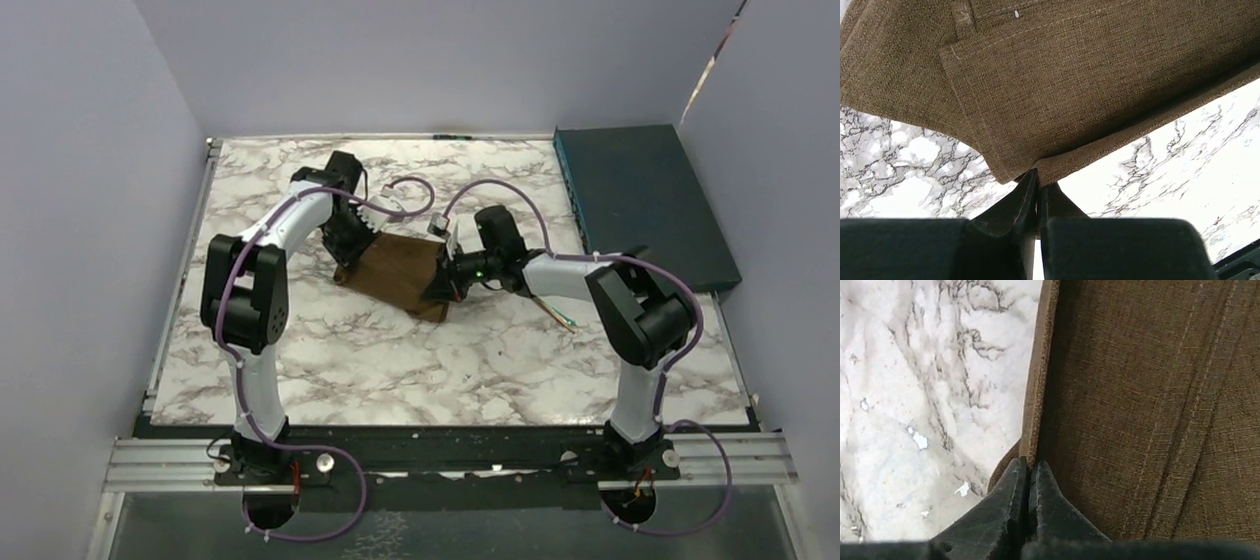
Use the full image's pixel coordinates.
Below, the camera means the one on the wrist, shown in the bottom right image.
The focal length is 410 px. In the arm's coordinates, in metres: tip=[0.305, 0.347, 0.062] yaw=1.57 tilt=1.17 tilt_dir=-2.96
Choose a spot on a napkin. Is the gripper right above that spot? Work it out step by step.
Napkin: at (1182, 351)
Going straight down, the gripper lands at: (1064, 480)
Offset right in the picture ≈ 0.054 m
Offset up in the picture ≈ 0.050 m
Picture right, in the arm's axes = (cos(yaw), sin(yaw)) = (cos(1.57), sin(1.57)) = (0.001, 1.000)
Picture up, in the arm's axes = (-sin(yaw), cos(yaw)) = (-1.000, 0.001)
Move = offset right × picture right + offset up × picture up = 0.054 × (0.001, 1.000) + 0.050 × (-1.000, 0.001) = (-0.050, 0.054) m
Target = tip + move = (0.305, 0.347) + (-0.050, 0.054) = (0.255, 0.401) m
Length of the move = √((-0.050)² + 0.054²) = 0.074 m
Lined up (within 0.02 m)? 0.074 ≥ 0.02, so no
